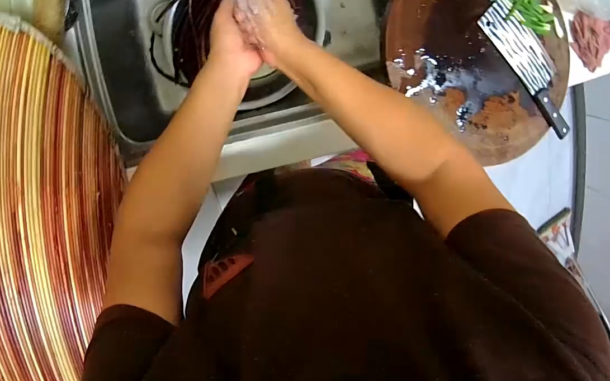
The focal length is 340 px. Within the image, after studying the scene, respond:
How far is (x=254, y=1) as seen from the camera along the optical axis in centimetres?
37.5

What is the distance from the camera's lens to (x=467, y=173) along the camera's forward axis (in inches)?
11.85

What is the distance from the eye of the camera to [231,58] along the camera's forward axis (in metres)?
0.382

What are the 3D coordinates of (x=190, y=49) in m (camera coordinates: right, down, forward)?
(-0.223, -0.266, 0.595)

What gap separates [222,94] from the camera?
1.238 feet

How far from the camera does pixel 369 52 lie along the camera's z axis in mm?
677

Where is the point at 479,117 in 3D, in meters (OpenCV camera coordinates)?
(0.292, -0.109, 0.512)

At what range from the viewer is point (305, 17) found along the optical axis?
60.4cm

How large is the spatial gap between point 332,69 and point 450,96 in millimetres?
244

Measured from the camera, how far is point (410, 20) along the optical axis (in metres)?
0.450

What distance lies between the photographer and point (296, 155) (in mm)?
558

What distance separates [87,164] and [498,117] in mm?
678

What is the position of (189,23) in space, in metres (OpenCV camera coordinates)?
(-0.226, -0.316, 0.580)

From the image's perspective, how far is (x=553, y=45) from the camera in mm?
462
